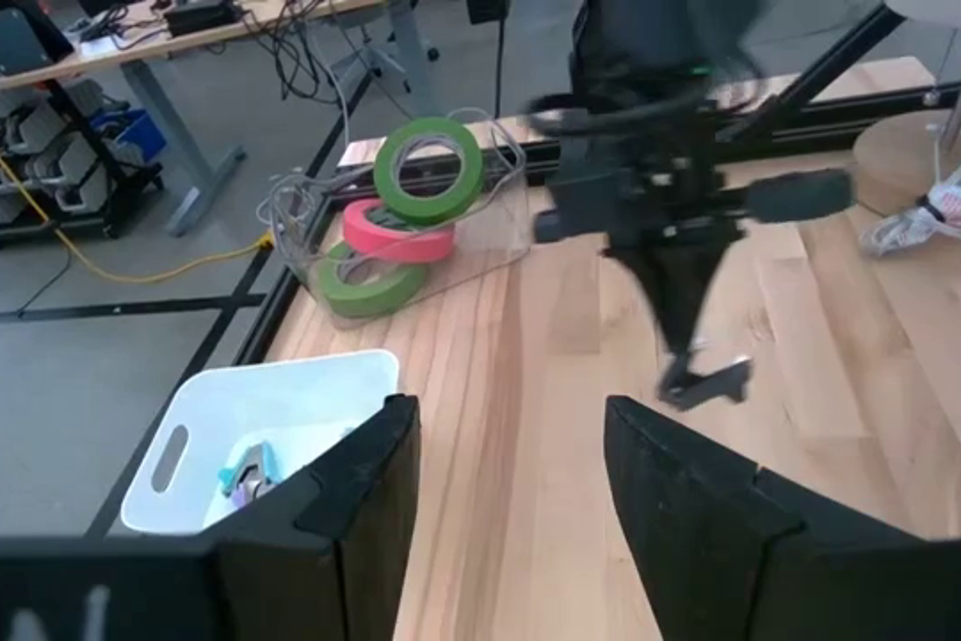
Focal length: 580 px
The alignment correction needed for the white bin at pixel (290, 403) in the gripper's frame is 15.9 cm left and 17.5 cm down.
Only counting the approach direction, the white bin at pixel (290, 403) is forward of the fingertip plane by 34.3 cm.
